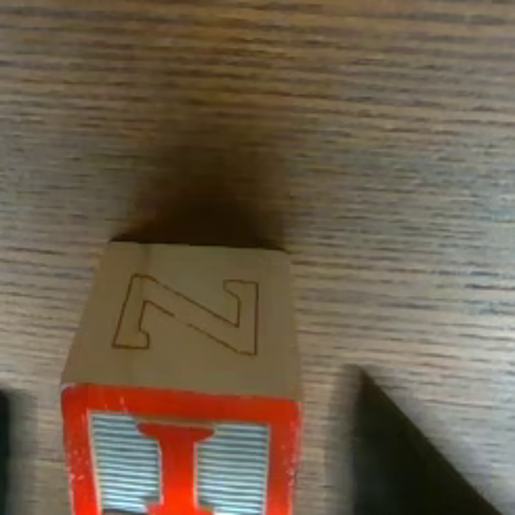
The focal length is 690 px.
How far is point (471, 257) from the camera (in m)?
0.103
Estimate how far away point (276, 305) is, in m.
0.095
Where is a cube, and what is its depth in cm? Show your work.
Location: (181, 375)
Endpoints: (61, 389), (298, 402)
Size in pixels = √((298 - 61)² + (402 - 389)²) = 237 px
Physical size ≈ 2.9 cm
Depth = focal length · physical size / size in pixels = 690 · 2.9 / 237 = 8.4 cm
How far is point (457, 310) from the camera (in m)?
0.108
